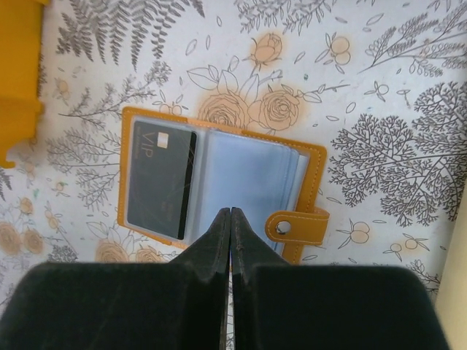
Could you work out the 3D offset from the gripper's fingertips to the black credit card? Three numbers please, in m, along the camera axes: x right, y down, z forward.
(-0.052, -0.040, 0.068)
